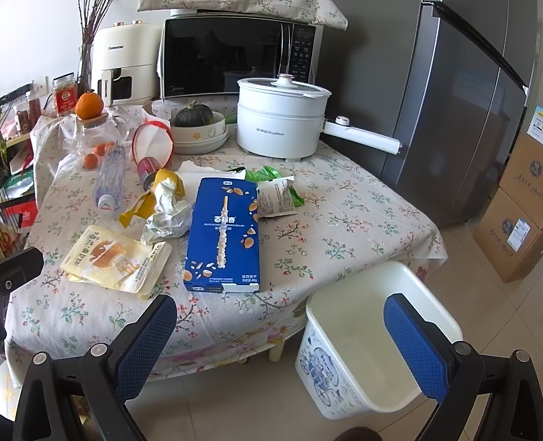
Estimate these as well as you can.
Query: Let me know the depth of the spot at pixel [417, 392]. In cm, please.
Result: Roughly 22.7 cm.
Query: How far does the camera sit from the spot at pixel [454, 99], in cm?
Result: Roughly 50.7 cm.
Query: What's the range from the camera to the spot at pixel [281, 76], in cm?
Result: Roughly 53.8 cm.
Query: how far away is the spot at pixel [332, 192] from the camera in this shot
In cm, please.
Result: Roughly 49.9 cm.
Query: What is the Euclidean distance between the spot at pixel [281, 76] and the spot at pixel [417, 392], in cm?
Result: Roughly 67.6 cm.
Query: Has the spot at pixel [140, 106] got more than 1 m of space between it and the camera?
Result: No.
